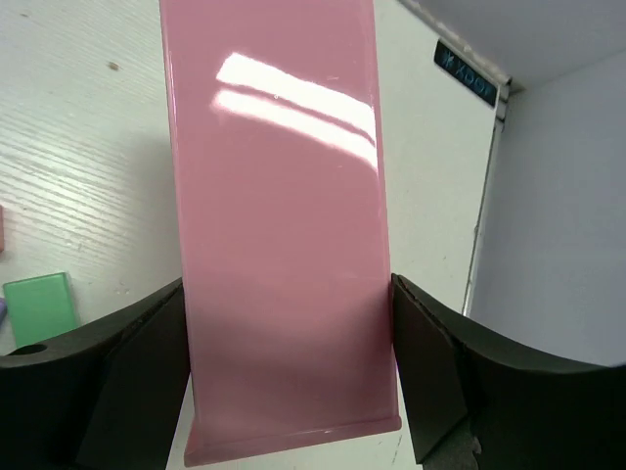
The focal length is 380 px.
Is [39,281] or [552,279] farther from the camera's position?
[552,279]

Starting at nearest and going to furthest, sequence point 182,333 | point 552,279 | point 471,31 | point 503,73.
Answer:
point 182,333
point 552,279
point 471,31
point 503,73

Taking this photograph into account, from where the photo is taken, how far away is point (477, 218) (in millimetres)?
449

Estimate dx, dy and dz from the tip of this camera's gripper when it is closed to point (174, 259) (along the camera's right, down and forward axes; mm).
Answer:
(-95, -3, 129)

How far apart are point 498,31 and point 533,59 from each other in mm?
63

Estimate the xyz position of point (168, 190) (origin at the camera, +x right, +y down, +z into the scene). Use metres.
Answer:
(-0.106, -0.037, 0.279)

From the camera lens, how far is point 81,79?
25.7cm

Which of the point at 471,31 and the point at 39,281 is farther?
the point at 471,31

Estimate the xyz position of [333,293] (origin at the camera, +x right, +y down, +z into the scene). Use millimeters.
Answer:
(7, 18, 130)

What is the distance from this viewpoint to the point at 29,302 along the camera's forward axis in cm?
21.1

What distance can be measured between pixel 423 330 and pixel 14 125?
27.2 centimetres

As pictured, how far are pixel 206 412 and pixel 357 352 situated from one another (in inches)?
2.10

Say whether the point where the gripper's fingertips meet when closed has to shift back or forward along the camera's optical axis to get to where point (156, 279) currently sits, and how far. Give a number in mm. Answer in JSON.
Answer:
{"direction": "forward", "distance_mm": 121}

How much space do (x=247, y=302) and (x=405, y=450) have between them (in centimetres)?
32.4

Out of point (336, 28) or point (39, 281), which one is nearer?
point (336, 28)

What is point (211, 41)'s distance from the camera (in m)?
0.117

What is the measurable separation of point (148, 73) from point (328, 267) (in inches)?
9.25

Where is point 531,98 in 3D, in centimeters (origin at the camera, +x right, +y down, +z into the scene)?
(29.3, -19.1, 50.9)

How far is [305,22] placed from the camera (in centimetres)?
12.3

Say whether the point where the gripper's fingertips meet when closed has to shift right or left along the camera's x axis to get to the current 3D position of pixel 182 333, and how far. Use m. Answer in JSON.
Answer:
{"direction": "left", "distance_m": 0.035}

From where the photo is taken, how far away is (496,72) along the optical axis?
489 mm

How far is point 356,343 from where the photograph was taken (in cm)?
13.2

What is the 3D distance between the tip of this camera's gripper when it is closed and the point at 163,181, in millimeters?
175

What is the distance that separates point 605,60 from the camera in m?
0.439

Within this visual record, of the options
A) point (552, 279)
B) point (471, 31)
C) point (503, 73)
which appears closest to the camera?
point (552, 279)

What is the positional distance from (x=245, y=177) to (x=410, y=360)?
0.077 m

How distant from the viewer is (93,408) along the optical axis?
74 millimetres
